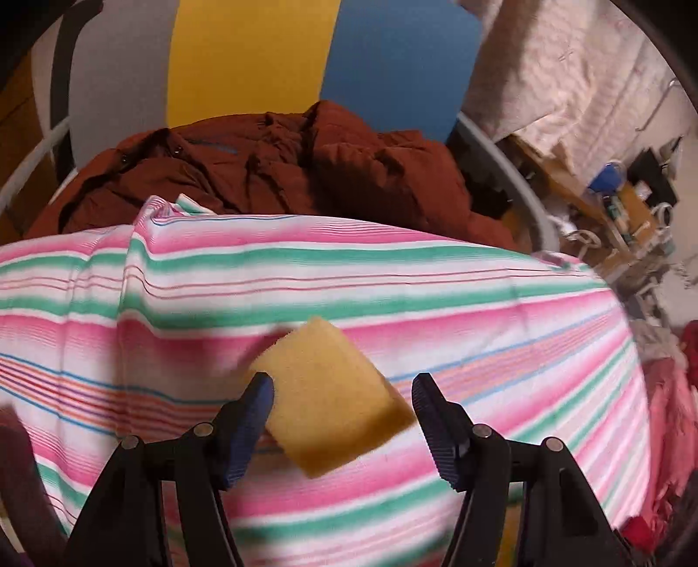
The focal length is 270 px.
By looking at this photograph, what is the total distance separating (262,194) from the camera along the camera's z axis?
1.281 feet

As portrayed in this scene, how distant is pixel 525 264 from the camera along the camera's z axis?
248 millimetres

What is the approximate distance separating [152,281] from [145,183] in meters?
0.266

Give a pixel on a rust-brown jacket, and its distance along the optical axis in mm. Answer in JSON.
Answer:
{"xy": [271, 166], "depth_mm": 388}

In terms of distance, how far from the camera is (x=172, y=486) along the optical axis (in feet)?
0.317

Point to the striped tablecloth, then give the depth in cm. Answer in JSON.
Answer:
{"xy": [393, 271], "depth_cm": 20.6}

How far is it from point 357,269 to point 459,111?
673 mm

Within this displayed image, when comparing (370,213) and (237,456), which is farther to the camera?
(370,213)

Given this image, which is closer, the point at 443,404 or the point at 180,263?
the point at 443,404

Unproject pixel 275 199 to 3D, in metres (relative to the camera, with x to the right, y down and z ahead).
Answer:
(-0.103, -0.161, 0.383)

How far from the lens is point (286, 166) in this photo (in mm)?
390

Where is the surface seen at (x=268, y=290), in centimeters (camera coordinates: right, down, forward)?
(-5.0, -0.9, 17.4)

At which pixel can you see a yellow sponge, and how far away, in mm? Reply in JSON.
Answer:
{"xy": [325, 393], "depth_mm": 120}

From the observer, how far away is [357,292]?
0.190 meters

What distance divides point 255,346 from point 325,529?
0.119m

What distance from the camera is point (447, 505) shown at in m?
0.133

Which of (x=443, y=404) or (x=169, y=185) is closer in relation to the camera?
(x=443, y=404)

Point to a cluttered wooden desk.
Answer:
(620,205)

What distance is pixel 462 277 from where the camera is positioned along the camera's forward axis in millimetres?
220

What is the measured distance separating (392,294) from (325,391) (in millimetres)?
100

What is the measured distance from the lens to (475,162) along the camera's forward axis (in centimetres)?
55.9
